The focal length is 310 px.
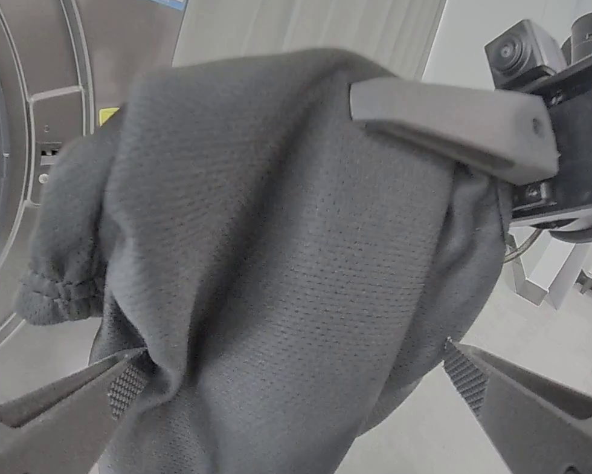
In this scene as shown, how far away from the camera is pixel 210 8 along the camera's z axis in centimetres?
66.1

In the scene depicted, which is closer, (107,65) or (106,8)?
(106,8)

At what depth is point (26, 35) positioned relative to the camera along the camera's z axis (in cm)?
14.4

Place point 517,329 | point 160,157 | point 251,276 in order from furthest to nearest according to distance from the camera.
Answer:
point 517,329 > point 251,276 > point 160,157

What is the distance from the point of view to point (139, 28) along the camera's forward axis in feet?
0.65

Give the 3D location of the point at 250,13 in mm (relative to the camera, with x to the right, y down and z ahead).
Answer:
(-119, -586, 696)

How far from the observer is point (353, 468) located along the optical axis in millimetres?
516

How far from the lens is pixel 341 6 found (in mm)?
976

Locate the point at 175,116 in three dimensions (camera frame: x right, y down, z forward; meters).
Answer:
(-0.027, -0.026, 0.064)

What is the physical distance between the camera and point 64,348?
0.981 feet

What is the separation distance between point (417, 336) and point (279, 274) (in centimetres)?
5.2

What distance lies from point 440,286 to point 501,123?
0.173 ft

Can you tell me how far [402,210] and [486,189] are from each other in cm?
3.4

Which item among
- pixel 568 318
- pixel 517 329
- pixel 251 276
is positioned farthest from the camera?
pixel 568 318

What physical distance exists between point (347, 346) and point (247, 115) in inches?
2.52

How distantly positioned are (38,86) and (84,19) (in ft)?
0.20

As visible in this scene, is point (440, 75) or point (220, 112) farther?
point (440, 75)

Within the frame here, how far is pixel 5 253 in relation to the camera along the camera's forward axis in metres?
0.21

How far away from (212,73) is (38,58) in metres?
0.21

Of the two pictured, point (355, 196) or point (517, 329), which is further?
point (517, 329)

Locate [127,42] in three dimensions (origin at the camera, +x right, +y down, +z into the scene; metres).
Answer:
(-0.134, -0.150, 0.198)

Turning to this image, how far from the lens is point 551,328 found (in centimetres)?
125.9

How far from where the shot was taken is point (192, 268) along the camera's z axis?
0.08m
